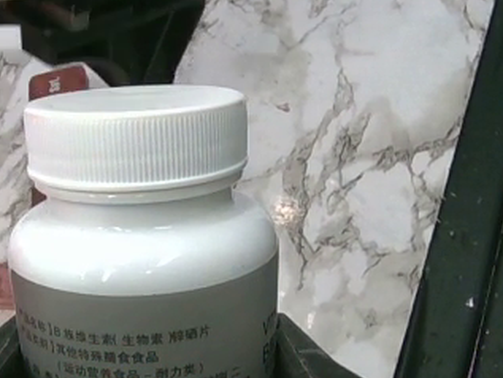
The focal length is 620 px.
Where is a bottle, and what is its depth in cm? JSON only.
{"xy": [143, 262], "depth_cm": 9.4}
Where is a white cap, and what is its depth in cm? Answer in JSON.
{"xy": [122, 137], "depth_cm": 9.2}
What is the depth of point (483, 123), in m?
0.380
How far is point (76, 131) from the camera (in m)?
0.093
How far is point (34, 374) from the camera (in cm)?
11.0
